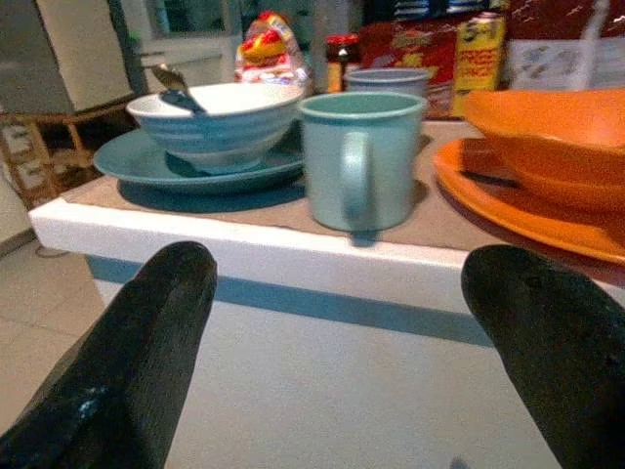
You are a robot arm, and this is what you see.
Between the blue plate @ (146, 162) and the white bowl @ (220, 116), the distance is 12.0 centimeters.
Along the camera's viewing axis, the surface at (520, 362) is 8.2 centimeters out.
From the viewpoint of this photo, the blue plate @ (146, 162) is 37.2 centimeters away.
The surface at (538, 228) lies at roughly 22.9 centimeters from the camera.
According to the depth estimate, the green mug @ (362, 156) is 21.2 centimeters from the camera.
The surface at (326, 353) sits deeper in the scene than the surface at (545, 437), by 23.1 centimeters.
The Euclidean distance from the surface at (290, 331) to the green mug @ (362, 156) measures 15.8 centimeters.
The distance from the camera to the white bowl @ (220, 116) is 29.3 centimeters.
